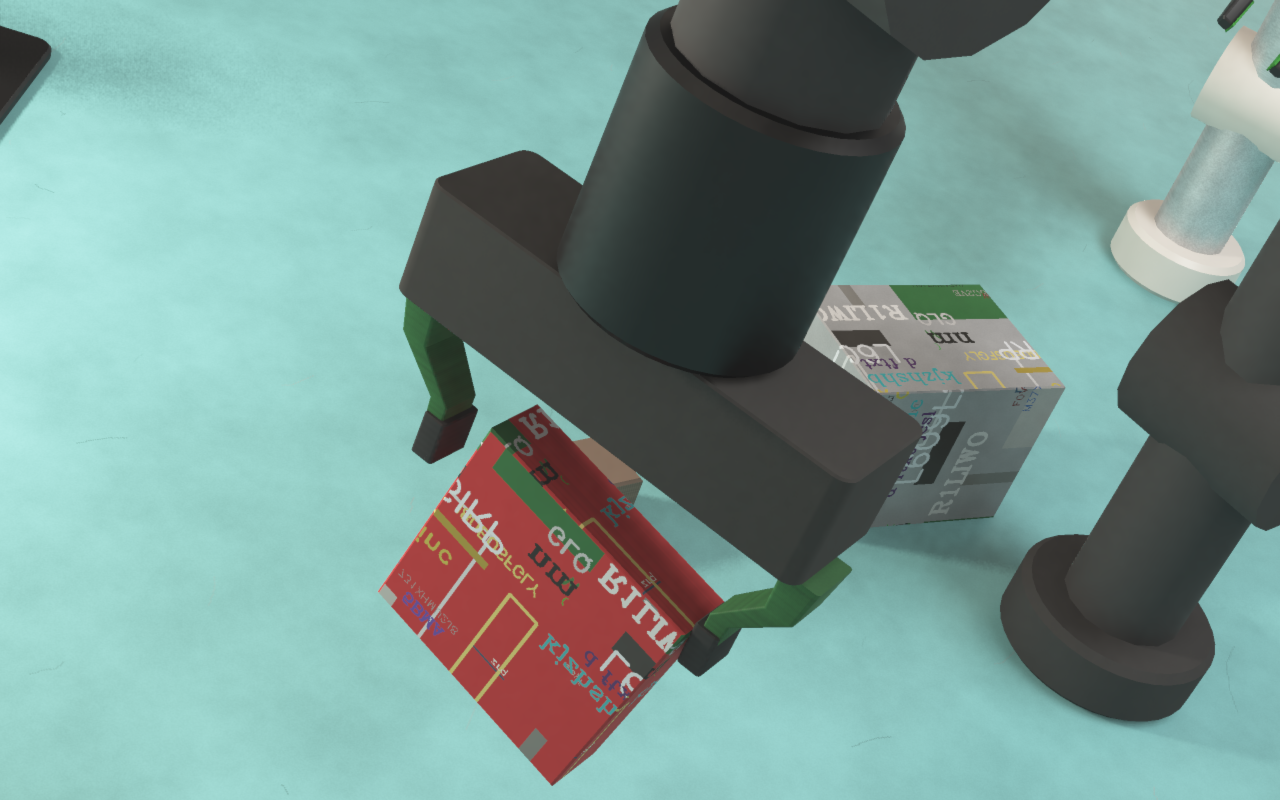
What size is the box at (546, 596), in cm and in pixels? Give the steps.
Physical size ~ 8.9 cm
Edge pixels: (447, 492), (642, 698)
Apparent size = sqrt((642 - 447)**2 + (698 - 492)**2) = 284 px
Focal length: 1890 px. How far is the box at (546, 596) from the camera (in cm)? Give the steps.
Depth = focal length * physical size / apparent size = 1890 * 8.9 / 284 = 59.2 cm
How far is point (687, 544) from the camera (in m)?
0.957
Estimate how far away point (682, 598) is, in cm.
57.2
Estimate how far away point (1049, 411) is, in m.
1.008
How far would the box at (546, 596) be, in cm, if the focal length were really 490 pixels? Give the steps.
Depth = focal length * physical size / apparent size = 490 * 8.9 / 284 = 15.4 cm
